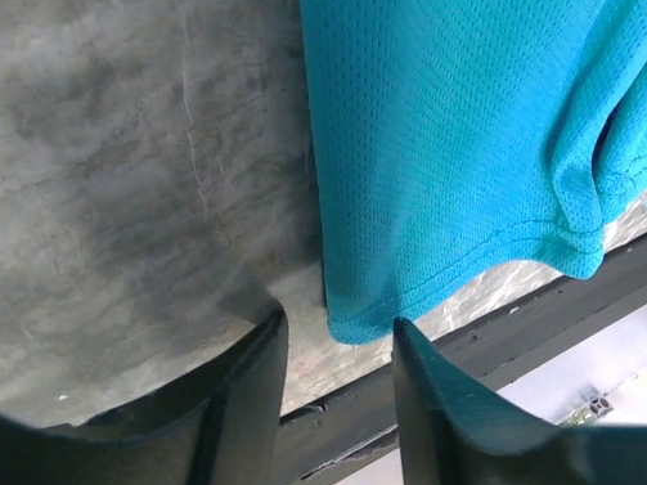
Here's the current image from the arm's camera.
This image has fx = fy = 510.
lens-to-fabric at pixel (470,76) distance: 10 cm
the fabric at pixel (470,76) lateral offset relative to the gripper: right by 3 cm
